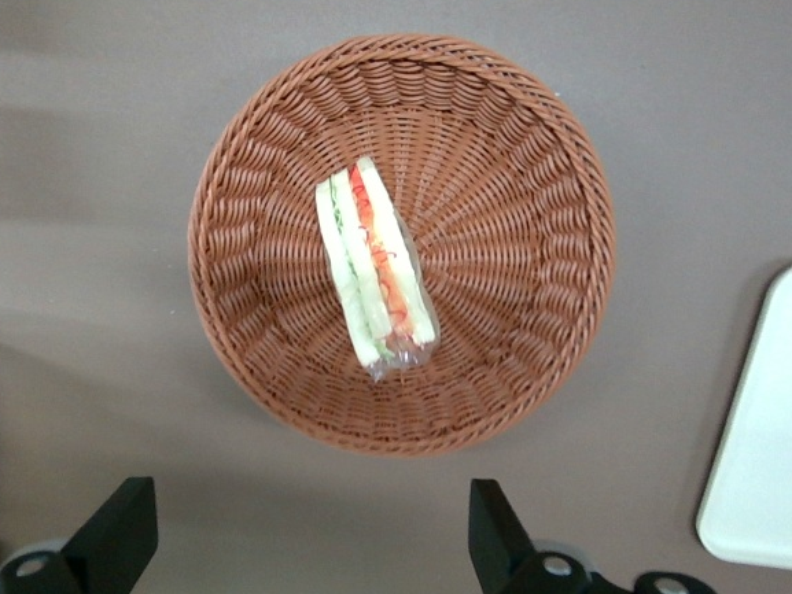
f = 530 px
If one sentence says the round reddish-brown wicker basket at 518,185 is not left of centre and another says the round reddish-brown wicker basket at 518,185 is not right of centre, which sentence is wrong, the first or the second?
The second

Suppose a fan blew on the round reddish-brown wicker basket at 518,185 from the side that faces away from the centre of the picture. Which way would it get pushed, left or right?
Left

